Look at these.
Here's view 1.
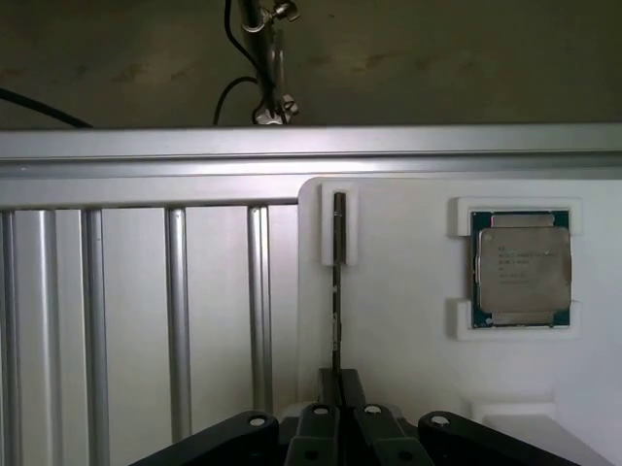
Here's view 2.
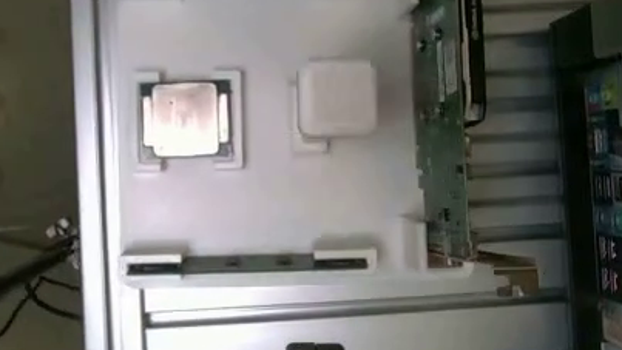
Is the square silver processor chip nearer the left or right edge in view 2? left
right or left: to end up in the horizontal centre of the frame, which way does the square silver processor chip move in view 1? left
